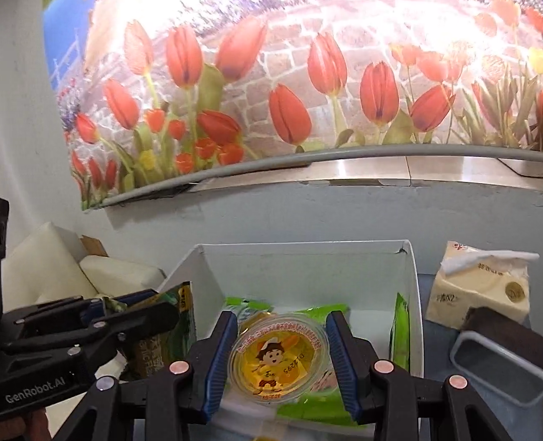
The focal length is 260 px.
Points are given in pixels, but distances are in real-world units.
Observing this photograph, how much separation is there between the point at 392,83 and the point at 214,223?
1.573ft

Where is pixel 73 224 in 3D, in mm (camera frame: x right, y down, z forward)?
(-1031, -16, 1050)

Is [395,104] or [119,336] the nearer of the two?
[119,336]

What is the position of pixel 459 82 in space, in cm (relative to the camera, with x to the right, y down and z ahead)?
(27.2, -21.8, 26.5)

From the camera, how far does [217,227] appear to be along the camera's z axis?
1.998 ft

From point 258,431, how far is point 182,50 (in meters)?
0.580

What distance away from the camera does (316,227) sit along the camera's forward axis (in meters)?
0.494

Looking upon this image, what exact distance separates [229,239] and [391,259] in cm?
41.5

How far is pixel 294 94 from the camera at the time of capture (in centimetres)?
36.8

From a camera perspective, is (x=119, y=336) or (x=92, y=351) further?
(x=119, y=336)

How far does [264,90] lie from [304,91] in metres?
0.063

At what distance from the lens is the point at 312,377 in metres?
0.103

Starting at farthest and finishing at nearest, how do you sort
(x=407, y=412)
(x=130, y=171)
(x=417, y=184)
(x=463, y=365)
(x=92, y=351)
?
(x=130, y=171) → (x=417, y=184) → (x=463, y=365) → (x=92, y=351) → (x=407, y=412)

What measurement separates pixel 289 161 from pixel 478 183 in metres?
0.326

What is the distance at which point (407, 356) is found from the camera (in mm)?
182

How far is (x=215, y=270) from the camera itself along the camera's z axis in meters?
0.383

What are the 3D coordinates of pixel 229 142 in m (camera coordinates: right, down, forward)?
(-0.075, -0.143, 0.447)

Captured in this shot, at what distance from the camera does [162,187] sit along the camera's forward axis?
0.537 meters

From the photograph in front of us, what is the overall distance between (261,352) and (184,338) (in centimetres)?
7.2

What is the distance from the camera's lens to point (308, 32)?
0.304 meters

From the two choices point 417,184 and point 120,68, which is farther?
point 120,68

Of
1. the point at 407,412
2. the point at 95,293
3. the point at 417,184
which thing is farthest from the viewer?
the point at 95,293

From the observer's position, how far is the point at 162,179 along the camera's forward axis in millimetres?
536
